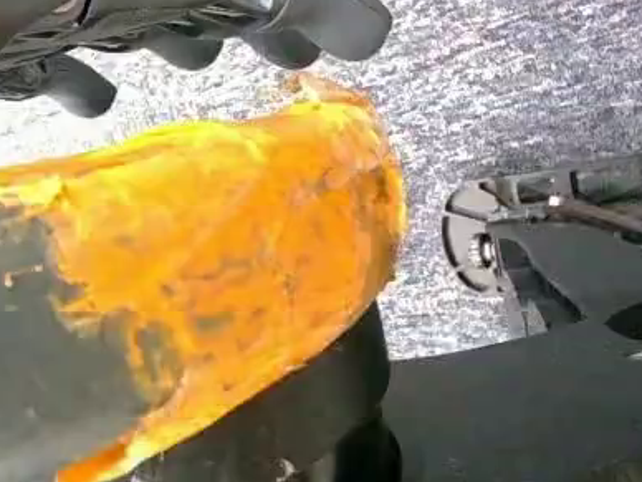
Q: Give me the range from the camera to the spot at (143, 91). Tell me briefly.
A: Maybe 718mm.
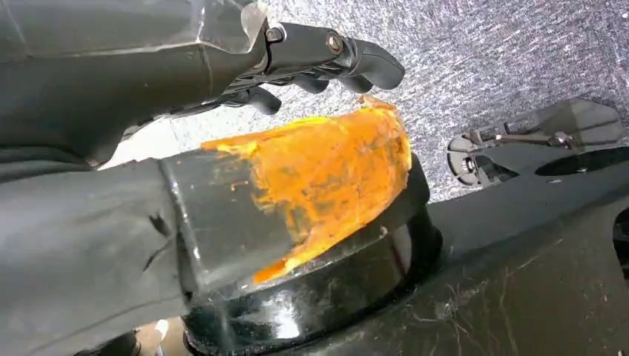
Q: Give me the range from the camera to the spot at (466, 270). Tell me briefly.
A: Maybe 96mm.
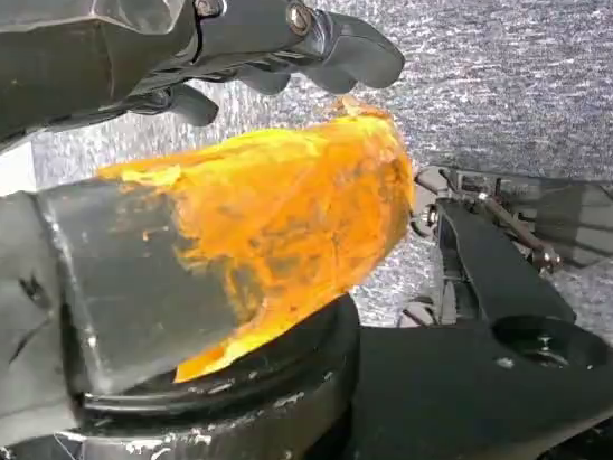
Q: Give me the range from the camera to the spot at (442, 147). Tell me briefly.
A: Maybe 588mm.
